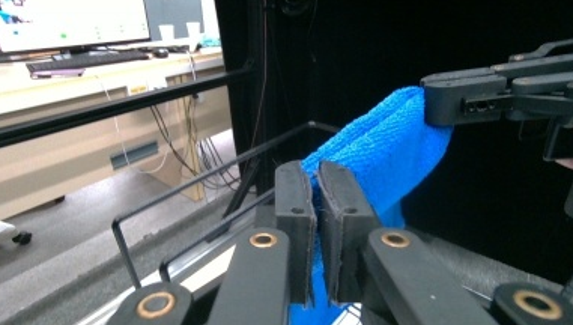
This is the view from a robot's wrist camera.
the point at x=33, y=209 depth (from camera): 164 cm
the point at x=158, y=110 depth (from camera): 140 cm
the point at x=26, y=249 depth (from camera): 139 cm
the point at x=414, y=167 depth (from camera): 19 cm
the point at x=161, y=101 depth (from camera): 104 cm
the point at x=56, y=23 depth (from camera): 130 cm
